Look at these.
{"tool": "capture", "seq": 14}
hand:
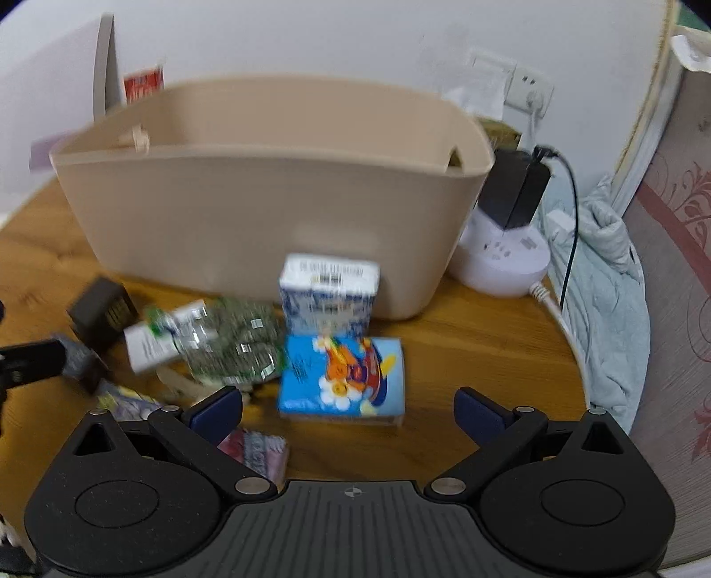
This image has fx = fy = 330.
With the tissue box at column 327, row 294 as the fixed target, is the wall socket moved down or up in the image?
down
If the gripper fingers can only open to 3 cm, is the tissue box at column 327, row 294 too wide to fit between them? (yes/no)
yes
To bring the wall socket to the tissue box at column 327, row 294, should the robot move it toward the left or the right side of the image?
left
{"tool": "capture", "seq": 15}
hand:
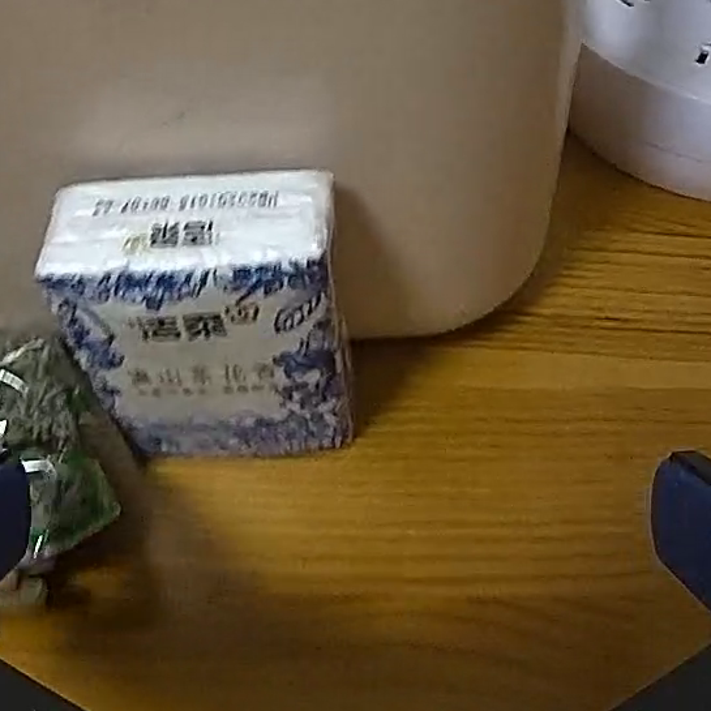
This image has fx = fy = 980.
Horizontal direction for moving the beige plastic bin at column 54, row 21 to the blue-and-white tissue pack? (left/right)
right
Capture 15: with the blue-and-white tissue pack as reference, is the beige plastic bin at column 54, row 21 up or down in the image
up
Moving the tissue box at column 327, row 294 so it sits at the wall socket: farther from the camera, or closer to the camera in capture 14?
farther
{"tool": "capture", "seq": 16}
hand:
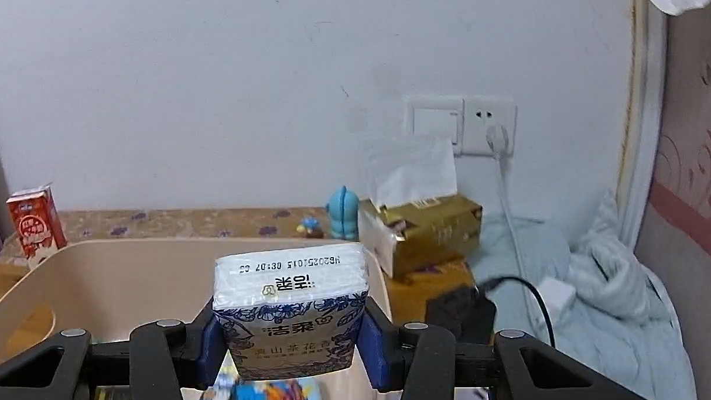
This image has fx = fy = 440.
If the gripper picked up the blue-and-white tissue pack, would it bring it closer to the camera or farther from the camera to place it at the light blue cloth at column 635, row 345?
farther
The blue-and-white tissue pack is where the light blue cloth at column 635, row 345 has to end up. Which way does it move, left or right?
left
